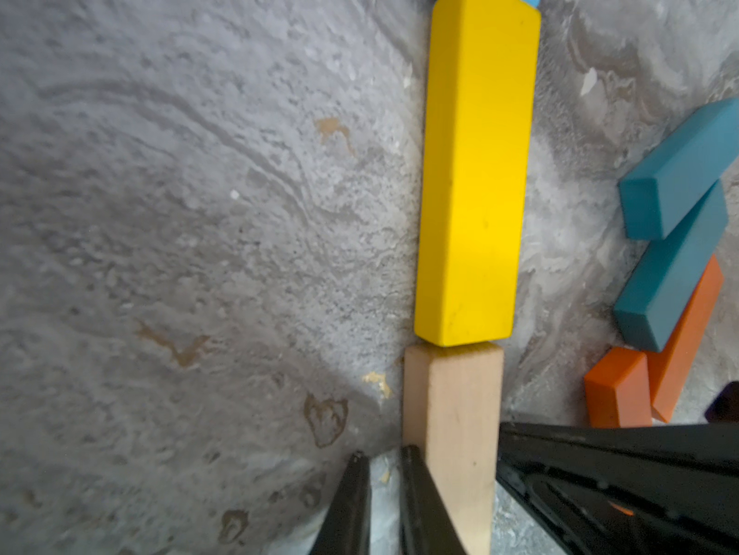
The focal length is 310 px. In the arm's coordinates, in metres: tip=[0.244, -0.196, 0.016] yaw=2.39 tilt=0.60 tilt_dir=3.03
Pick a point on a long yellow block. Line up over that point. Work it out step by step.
Long yellow block: pixel (473, 182)
Spot straight below the gripper: (380, 452)
Offset right in the picture ~ 0.020 m
Offset up in the picture ~ 0.076 m
Picture right, in the arm's axes = (cos(yaw), sin(yaw)) = (cos(2.39), sin(2.39)) = (-0.731, 0.683)
Picture up, in the arm's axes = (-sin(yaw), cos(yaw)) = (-0.683, -0.731)
Move = offset right * picture right + offset up * picture up = 0.020 * (-0.731, 0.683) + 0.076 * (-0.683, -0.731) = (-0.067, -0.042) m
New position = tip + move = (0.244, -0.196) + (-0.067, -0.042) = (0.177, -0.238) m
Distance to move = sqrt((-0.067)**2 + (-0.042)**2) = 0.079 m
Lined up already (within 0.02 m)? 0.079 >= 0.02, so no
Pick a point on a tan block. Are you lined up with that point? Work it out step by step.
Tan block: pixel (453, 398)
Spot straight below the gripper: (380, 452)
Offset right in the picture ~ 0.016 m
Offset up in the picture ~ 0.020 m
Picture right, in the arm's axes = (cos(yaw), sin(yaw)) = (cos(2.39), sin(2.39)) = (-0.731, 0.683)
Picture up, in the arm's axes = (-sin(yaw), cos(yaw)) = (-0.683, -0.731)
Move = offset right * picture right + offset up * picture up = 0.016 * (-0.731, 0.683) + 0.020 * (-0.683, -0.731) = (-0.025, -0.004) m
New position = tip + move = (0.244, -0.196) + (-0.025, -0.004) = (0.219, -0.200) m
Distance to move = sqrt((-0.025)**2 + (-0.004)**2) = 0.025 m
Lined up (within 0.02 m)? 0.025 >= 0.02, so no
